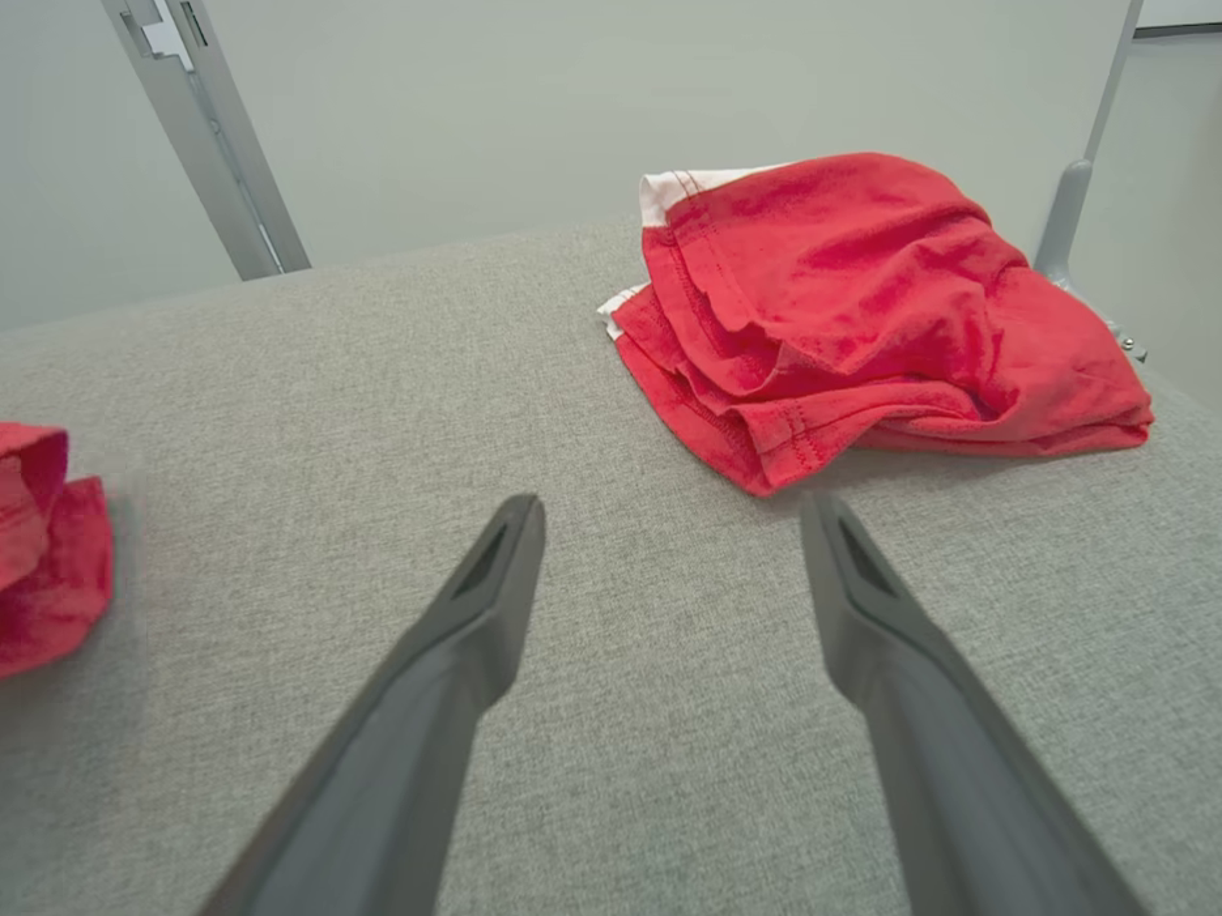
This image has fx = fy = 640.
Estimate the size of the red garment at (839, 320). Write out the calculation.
Actual size ≈ 18.2 cm
Edge pixels: (620, 349), (1062, 291)
Size in pixels = √((1062 − 620)² + (349 − 291)²) = 446 px
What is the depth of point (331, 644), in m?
0.184
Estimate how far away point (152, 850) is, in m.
0.148
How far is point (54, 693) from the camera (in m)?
0.174
